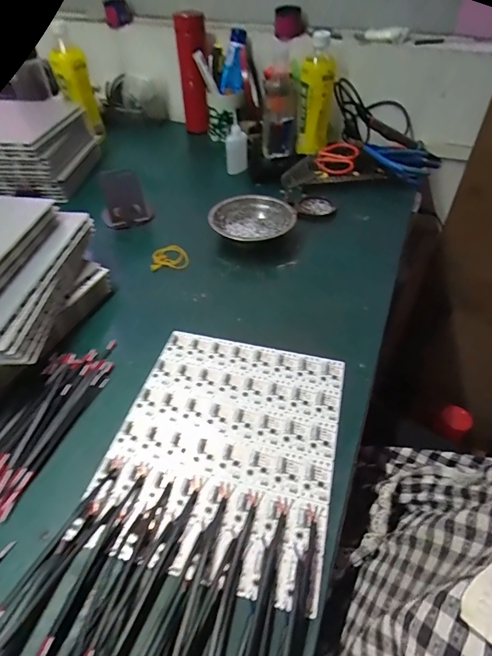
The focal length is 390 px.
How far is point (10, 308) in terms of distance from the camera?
38.5 centimetres

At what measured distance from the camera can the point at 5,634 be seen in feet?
0.821

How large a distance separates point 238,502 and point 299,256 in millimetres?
345

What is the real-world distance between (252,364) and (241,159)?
1.473 ft

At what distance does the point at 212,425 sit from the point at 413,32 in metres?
0.618

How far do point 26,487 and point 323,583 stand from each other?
0.854 feet

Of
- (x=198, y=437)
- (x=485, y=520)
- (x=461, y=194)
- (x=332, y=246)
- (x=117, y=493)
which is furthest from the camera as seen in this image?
(x=461, y=194)

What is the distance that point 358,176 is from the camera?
2.152ft

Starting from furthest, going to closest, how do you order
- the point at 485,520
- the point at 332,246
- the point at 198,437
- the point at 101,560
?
the point at 332,246
the point at 198,437
the point at 101,560
the point at 485,520

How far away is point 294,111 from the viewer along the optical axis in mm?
707

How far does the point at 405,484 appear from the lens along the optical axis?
1.169ft

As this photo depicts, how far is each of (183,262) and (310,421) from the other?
0.294 m

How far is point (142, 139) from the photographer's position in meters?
0.879

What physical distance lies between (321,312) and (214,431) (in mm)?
218

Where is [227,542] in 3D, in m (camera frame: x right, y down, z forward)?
(-0.015, 0.170, 0.306)

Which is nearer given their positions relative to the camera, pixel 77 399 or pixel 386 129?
pixel 77 399

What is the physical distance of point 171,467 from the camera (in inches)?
13.81

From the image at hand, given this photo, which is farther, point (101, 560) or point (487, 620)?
point (101, 560)

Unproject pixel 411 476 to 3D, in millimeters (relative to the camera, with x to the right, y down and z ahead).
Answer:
(152, 136, 354)

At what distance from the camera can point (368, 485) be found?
0.412 meters

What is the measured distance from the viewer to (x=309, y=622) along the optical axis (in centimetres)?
27.3

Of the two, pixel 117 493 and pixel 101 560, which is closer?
pixel 101 560

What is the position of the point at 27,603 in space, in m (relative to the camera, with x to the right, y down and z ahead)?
(-0.151, 0.191, 0.268)
